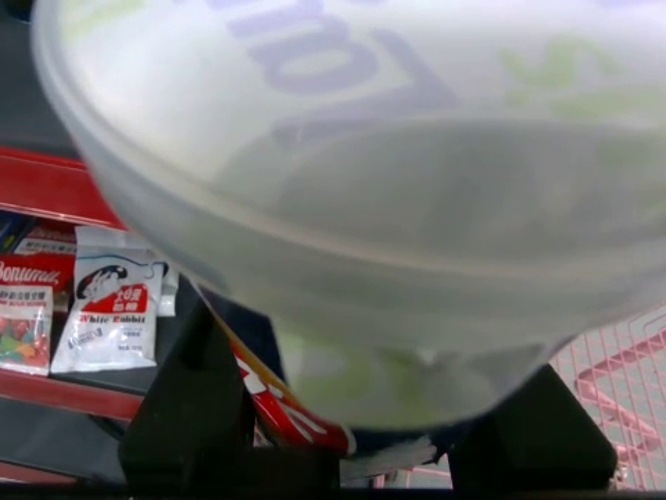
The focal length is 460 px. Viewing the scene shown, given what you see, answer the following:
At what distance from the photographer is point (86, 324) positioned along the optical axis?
594 mm

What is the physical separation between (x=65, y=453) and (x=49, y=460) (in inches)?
1.26

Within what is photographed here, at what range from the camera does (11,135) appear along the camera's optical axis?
0.869ft

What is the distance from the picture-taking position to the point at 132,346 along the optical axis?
595mm

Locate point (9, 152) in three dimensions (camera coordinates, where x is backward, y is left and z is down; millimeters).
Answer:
(-261, 197, -60)

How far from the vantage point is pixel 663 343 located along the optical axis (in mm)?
695

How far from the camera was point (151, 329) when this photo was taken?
0.61 meters

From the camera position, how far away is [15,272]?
612 mm

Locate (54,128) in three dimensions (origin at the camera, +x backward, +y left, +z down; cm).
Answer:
(-27.3, 17.6, -7.7)

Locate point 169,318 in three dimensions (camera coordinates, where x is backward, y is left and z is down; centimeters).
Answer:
(-64.3, 23.9, 10.0)

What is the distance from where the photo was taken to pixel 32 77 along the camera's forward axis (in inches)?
12.06

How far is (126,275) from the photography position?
628mm

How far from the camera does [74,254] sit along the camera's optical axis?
2.111ft
